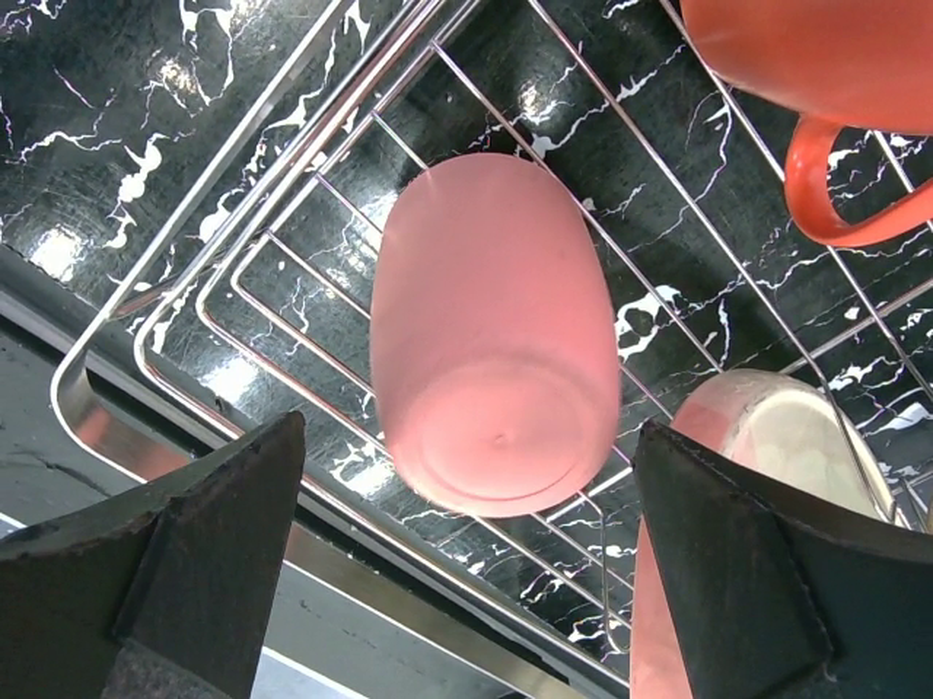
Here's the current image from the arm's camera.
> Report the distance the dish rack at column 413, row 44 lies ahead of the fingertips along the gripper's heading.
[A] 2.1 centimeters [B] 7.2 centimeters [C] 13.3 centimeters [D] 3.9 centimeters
C
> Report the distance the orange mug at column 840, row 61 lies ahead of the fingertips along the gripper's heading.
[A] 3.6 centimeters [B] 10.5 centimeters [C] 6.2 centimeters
A
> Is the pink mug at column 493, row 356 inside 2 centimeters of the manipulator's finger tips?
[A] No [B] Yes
A
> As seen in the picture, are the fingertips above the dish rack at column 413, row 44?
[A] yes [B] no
B
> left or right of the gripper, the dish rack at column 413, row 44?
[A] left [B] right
A
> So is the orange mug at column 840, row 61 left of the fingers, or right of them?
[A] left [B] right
B
